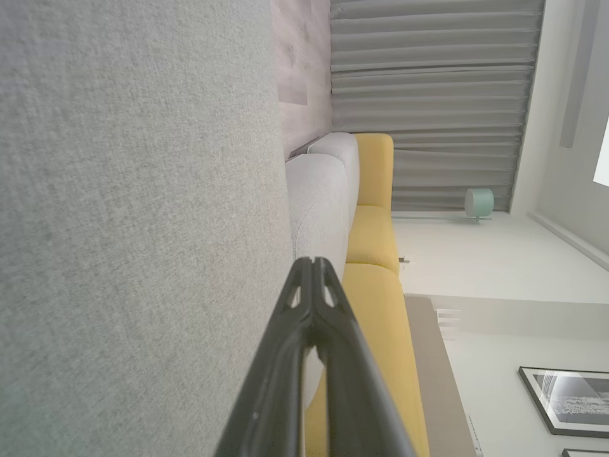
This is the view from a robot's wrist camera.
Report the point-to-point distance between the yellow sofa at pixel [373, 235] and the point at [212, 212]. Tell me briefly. About 2.01 m apart.
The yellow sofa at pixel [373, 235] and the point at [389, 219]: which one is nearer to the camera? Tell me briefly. The closer one is the yellow sofa at pixel [373, 235].
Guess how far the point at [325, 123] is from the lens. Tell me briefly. About 2.99 m from the camera.
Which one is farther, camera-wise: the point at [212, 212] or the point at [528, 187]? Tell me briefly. My answer is the point at [528, 187].
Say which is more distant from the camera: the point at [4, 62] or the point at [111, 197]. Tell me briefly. the point at [111, 197]
